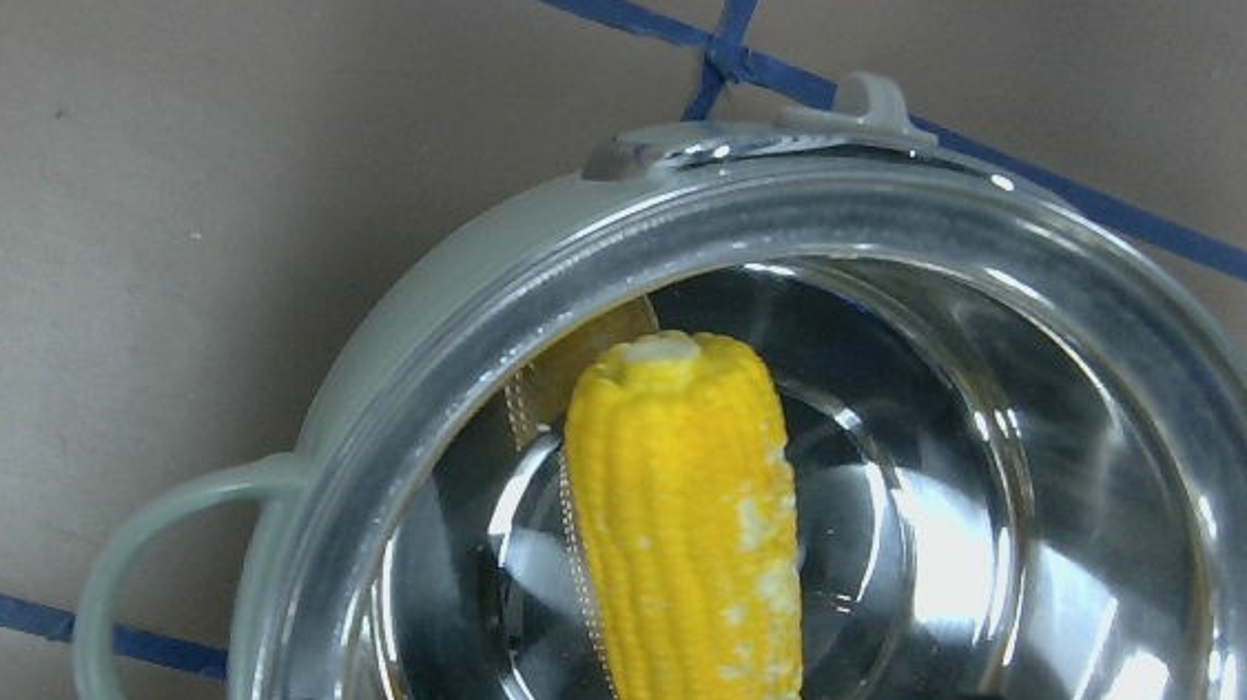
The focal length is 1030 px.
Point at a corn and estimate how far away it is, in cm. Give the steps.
Position in the image: (678, 472)
Endpoints: (600, 622), (797, 592)
Size in the image = sqrt((797 - 600)^2 + (622 - 592)^2) = 199 px
Real size: about 5.0 cm
Distance from the camera = focal length * real size / size in the image = 1030 * 5.0 / 199 = 25.9 cm
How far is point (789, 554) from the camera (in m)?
0.255
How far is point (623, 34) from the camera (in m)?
0.321
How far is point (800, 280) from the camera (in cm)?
28.9
